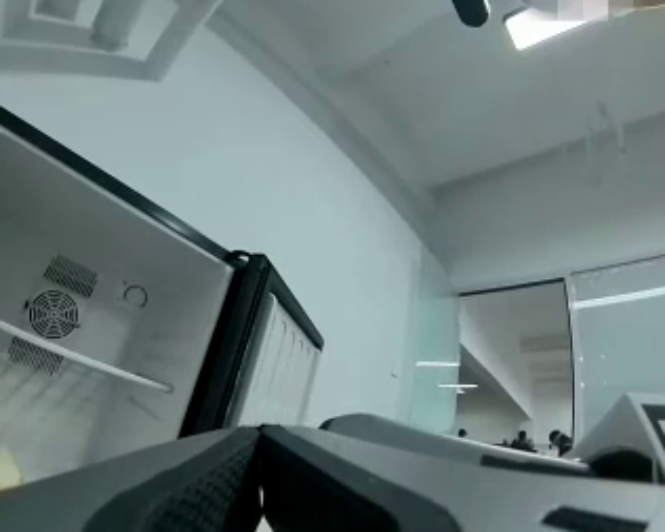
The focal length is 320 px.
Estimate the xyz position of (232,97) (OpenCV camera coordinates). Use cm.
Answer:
(-41.2, -75.3, 125.1)

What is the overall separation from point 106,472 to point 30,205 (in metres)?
0.525

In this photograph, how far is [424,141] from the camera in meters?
2.478

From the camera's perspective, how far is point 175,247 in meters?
0.408

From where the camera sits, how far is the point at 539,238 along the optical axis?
7.775ft

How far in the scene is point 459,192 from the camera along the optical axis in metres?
2.899

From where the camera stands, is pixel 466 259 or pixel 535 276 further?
pixel 466 259

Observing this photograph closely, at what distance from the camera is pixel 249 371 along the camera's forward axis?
40.0cm

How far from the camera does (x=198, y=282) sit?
1.532ft

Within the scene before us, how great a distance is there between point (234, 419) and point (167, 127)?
3.324ft

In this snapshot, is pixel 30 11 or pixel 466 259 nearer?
pixel 30 11

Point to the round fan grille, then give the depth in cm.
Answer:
(55, 314), 37.8 cm

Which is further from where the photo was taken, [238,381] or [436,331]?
[436,331]

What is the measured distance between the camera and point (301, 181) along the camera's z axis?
1495 millimetres

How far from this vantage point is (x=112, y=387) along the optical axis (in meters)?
0.442

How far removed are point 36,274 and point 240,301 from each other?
349mm

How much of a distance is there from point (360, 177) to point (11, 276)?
1888 millimetres

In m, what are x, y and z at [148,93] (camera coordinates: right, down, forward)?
(-0.625, -0.630, 0.913)
